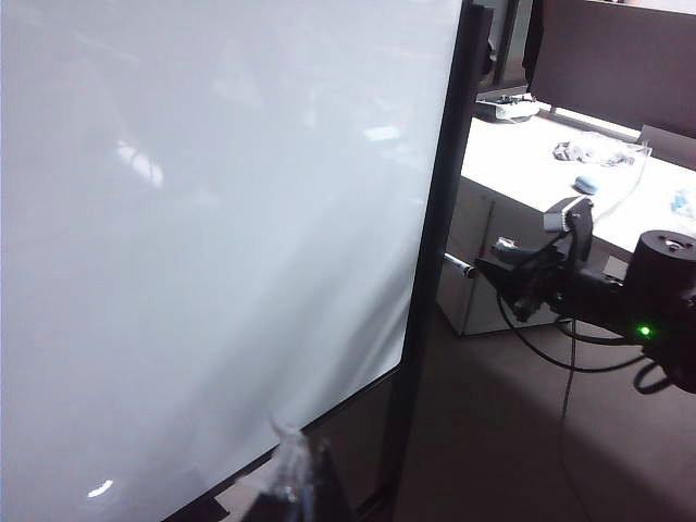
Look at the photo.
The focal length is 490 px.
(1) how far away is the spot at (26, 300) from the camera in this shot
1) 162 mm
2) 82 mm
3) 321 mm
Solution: 3
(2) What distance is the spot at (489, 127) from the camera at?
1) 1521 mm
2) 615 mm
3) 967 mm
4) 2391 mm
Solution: 1
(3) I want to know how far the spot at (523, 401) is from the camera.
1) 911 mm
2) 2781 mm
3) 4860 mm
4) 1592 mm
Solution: 4
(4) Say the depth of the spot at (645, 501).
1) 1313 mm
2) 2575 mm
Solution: 1
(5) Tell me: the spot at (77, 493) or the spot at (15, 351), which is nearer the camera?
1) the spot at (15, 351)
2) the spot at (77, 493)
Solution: 1
